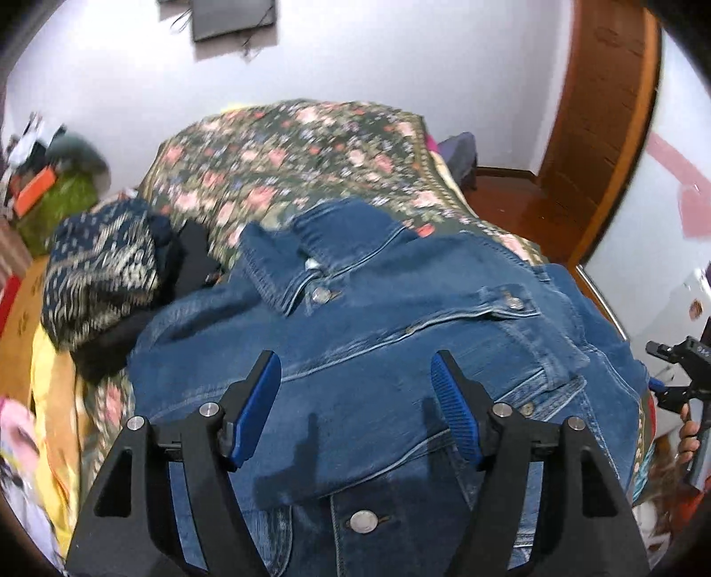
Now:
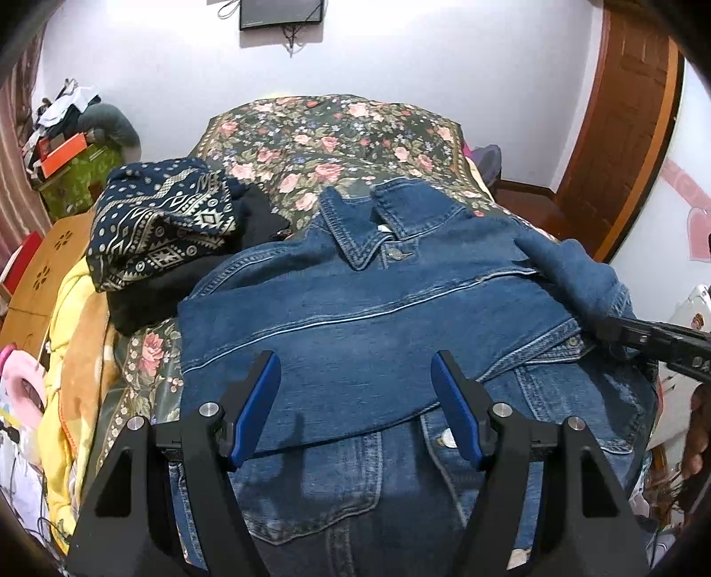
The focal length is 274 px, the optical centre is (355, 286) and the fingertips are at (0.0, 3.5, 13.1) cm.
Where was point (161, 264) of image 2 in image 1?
[102, 325]
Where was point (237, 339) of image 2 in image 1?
[176, 397]
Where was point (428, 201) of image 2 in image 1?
[360, 225]
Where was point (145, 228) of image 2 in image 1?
[80, 295]
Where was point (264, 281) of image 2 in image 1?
[194, 334]
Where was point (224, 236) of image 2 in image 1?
[152, 291]
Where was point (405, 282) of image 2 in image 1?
[327, 334]
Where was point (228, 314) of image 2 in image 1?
[167, 370]
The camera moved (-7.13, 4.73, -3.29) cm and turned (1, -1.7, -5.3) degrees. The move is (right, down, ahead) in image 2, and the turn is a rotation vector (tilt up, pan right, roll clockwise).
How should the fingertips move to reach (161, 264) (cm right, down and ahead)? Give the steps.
Match in image 1: (102, 325)
Lens distortion: too large to triangulate
Depth ≈ 25.7 cm
Right of the camera ≈ -22.5 cm
Down from the camera ≈ -2.5 cm
From the fingertips = (right, down, depth) − fingertips = (-22.5, -2.5, 25.7) − (0.0, 3.5, 13.1) = (-22.5, -6.0, 12.6) cm
Would closing now pinch that exact spot? no
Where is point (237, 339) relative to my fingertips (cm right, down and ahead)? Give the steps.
Match in image 1: (176, 397)
Lens distortion: too large to triangulate
Depth ≈ 24.6 cm
Right of the camera ≈ -11.5 cm
Down from the camera ≈ 5.2 cm
From the fingertips = (right, down, depth) − fingertips = (-11.5, 5.2, 24.6) − (0.0, 3.5, 13.1) = (-11.5, 1.7, 11.5) cm
Would closing now pinch that exact spot? no
